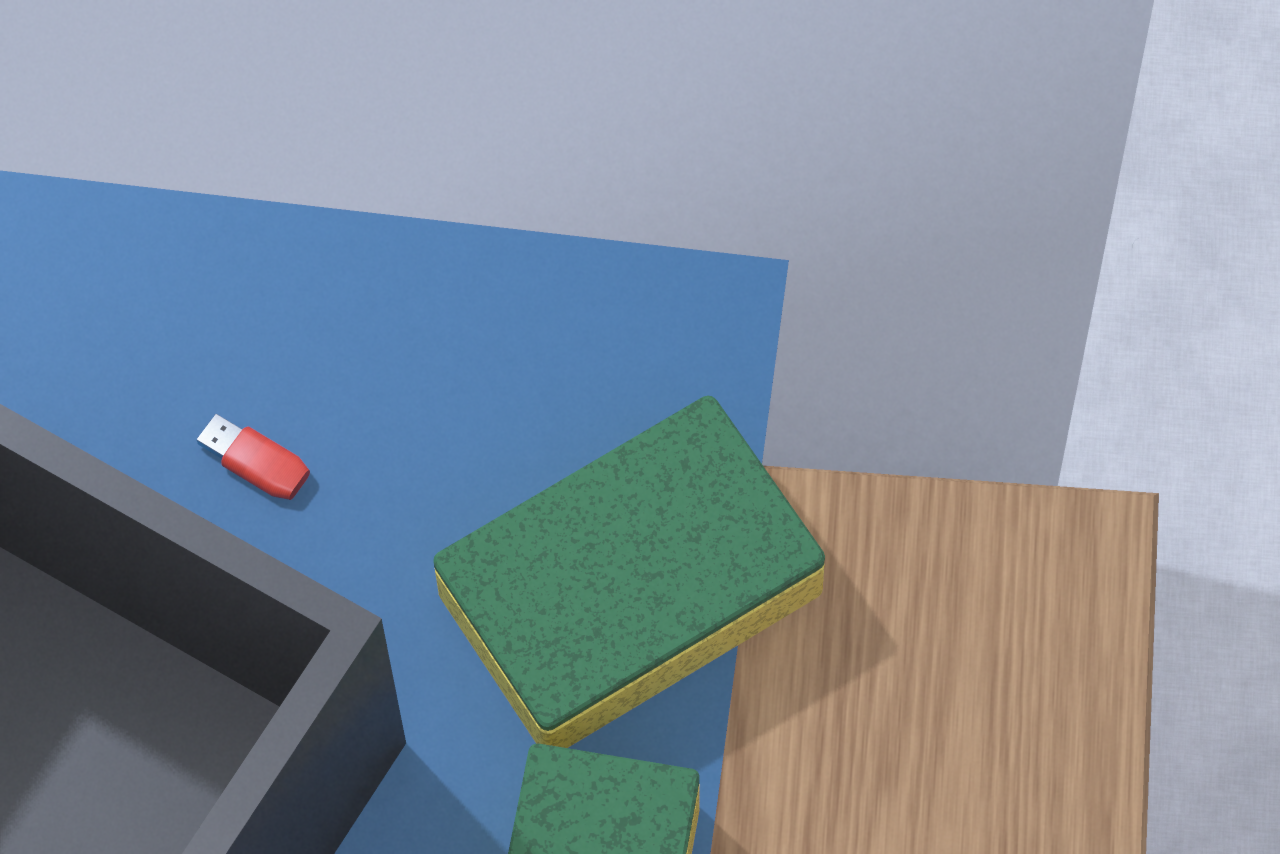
### Report the depth value at the plug at (255, 458). Use feet.
4.8

### Can you tell how far the sponge at (629, 574) is from the camera (feet)?
4.7

### farther from camera: the spot at (1177, 598) or the spot at (728, 662)?
spot at (1177, 598)

### From the camera, how far is the spot at (267, 643) (feet)?
4.5

### Estimate depth: the spot at (15, 791). Use feet.
4.7

### How far off is the spot at (150, 776) from whoever took this picture (feet)?
4.7

### I'd like the distance from the camera to the spot at (518, 853). Use feet.
4.6

### Need depth of the spot at (592, 582) from the camera. Use feet.
4.7

